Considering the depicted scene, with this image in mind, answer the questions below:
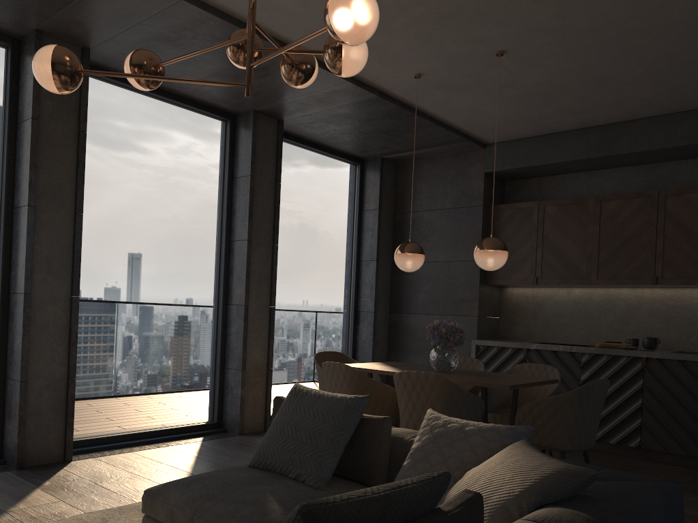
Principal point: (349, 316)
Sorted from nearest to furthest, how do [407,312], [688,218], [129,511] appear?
[129,511]
[688,218]
[407,312]

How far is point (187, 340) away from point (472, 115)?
334 centimetres

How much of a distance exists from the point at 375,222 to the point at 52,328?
3.83m

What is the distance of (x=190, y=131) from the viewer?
17.7 ft

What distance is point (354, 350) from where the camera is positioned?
7.14 m

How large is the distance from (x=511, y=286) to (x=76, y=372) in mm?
4439

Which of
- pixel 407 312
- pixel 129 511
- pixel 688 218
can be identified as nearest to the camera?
pixel 129 511

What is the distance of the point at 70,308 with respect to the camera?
14.3 feet

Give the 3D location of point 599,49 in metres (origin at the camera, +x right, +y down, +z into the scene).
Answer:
(1.72, -1.83, 4.13)

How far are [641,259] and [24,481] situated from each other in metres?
5.30

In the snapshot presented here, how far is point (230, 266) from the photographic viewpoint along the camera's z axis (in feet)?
18.7

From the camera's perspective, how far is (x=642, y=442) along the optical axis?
5286 millimetres

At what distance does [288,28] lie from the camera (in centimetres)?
402

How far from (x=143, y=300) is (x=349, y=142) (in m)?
2.81

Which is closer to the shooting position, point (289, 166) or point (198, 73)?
point (198, 73)

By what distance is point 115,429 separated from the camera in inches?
195

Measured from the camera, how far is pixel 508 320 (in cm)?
677

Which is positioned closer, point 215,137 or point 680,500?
point 680,500

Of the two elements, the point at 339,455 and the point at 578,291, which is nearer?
the point at 339,455

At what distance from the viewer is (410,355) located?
7.03 metres

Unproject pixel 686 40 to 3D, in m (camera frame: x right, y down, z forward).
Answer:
(2.21, -1.81, 3.95)

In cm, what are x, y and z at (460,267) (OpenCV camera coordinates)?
(123, -54, 663)

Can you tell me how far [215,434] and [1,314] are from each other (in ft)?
6.92
